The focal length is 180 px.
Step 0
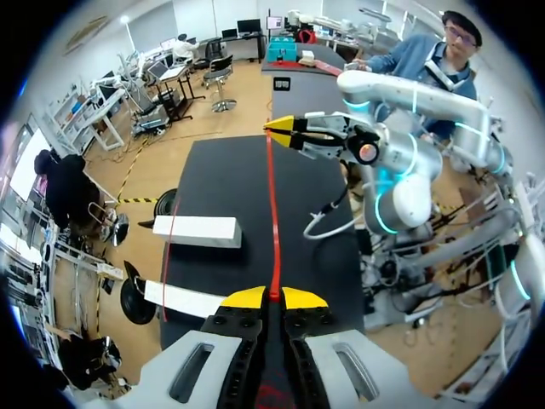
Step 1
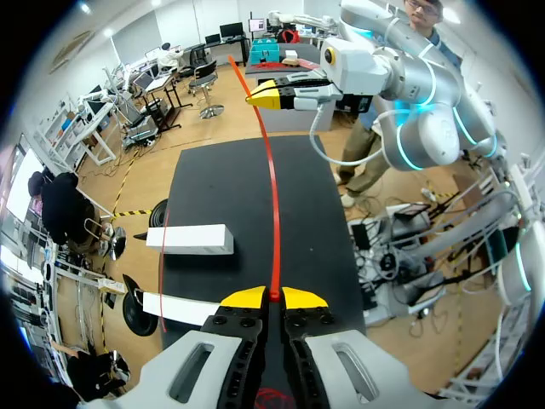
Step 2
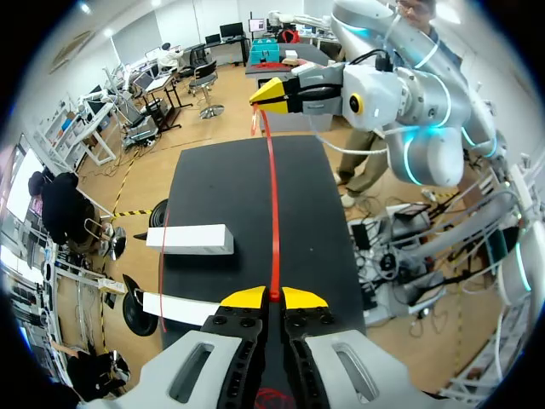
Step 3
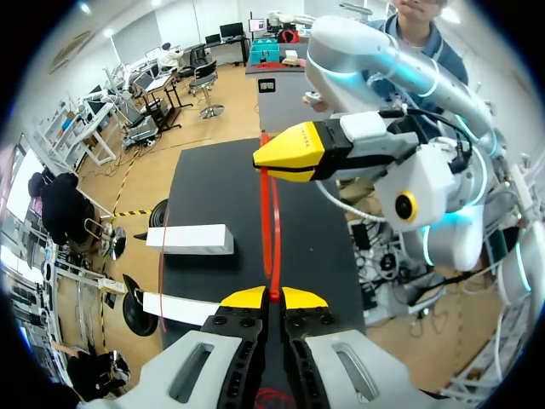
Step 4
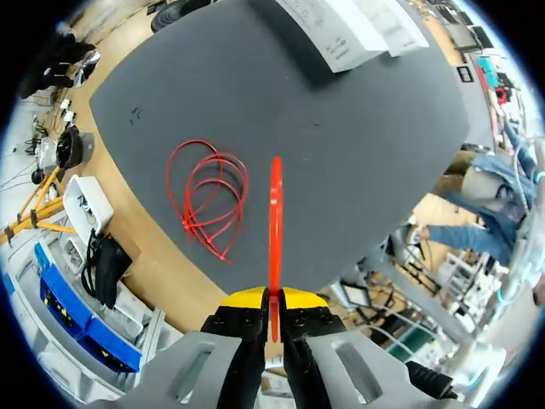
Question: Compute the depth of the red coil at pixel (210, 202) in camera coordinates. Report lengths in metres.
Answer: 0.29

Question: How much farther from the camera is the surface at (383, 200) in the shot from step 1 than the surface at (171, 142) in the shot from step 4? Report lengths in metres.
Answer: 1.29

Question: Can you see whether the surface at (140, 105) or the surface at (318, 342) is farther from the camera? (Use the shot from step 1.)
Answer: surface at (140, 105)

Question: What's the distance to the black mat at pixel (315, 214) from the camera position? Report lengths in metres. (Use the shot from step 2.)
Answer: 0.63

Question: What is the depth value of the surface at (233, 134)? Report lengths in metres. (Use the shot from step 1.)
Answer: 1.97

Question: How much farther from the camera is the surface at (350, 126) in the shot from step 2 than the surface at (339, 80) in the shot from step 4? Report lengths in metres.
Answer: 1.73

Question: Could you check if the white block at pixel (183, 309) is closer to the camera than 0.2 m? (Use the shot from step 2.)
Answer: No

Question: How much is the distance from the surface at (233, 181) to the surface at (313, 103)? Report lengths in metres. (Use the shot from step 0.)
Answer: 1.39

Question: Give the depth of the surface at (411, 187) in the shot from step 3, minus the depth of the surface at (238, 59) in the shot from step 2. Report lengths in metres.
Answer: -3.12

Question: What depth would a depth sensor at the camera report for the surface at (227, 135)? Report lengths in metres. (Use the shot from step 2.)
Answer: 1.96

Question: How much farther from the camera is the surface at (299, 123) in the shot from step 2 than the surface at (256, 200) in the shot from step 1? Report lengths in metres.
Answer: 1.15

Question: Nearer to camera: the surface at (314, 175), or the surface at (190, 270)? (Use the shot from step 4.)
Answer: surface at (314, 175)

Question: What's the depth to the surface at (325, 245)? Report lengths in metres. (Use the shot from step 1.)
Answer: 0.57

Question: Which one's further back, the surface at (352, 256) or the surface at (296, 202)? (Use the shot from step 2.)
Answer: surface at (296, 202)

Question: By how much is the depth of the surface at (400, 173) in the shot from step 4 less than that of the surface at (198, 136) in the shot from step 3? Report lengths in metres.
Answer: 1.63

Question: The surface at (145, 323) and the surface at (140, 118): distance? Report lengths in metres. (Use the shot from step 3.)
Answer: 2.58

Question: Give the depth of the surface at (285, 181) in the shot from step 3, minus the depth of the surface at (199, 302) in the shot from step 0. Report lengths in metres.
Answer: 0.30

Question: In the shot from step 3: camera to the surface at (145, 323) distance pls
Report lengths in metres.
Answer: 0.61

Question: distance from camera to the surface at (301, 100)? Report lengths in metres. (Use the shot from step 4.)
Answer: 0.27

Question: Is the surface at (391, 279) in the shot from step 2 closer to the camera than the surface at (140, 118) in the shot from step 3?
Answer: Yes

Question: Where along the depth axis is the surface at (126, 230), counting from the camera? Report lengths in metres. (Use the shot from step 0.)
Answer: 1.39

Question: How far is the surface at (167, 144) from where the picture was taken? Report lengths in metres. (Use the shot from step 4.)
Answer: 0.24

